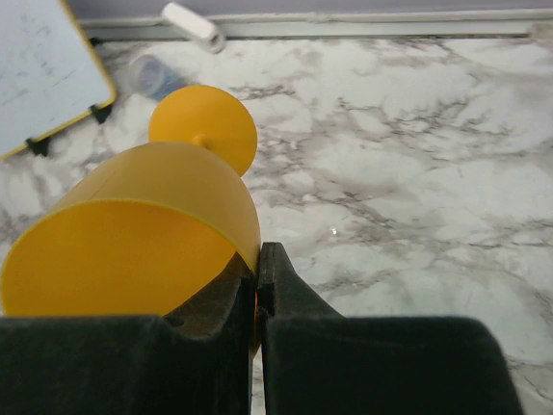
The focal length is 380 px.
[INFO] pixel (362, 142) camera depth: 46.3 centimeters
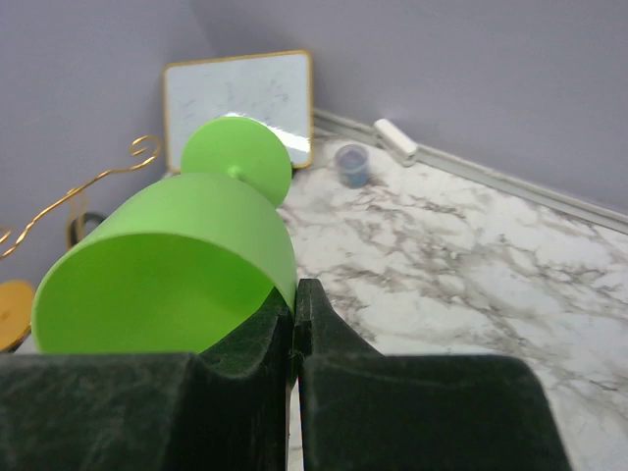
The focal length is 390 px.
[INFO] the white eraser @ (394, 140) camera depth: 69.5 centimeters
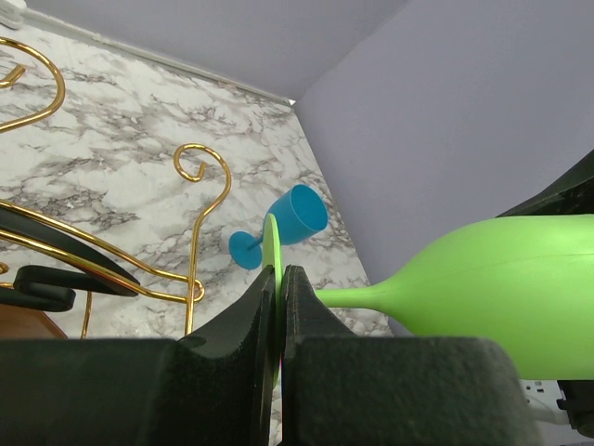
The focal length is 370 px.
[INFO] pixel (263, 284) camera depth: 11.7 centimeters
